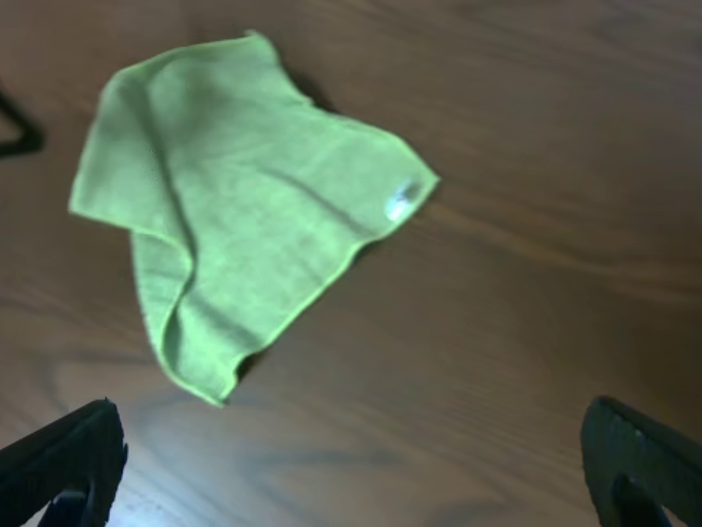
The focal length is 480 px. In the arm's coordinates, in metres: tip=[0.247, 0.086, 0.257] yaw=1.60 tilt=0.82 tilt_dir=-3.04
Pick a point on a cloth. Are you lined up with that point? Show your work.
Cloth: at (250, 183)
Where the gripper would land, going straight down: (374, 450)
Error right in the picture ~ -0.107 m
Error up in the picture ~ 0.221 m
Picture right, in the arm's axes = (cos(yaw), sin(yaw)) = (cos(1.60), sin(1.60)) = (-0.029, 1.000)
Picture up, in the arm's axes = (-sin(yaw), cos(yaw)) = (-1.000, -0.029)
Move = error right * picture right + error up * picture up = -0.107 * (-0.029, 1.000) + 0.221 * (-1.000, -0.029) = (-0.218, -0.113) m
New position = tip + move = (0.247, 0.086) + (-0.218, -0.113) = (0.029, -0.027) m
Distance to move = sqrt((-0.218)**2 + (-0.113)**2) = 0.246 m
Lined up (within 0.02 m)? 0.246 >= 0.02, so no
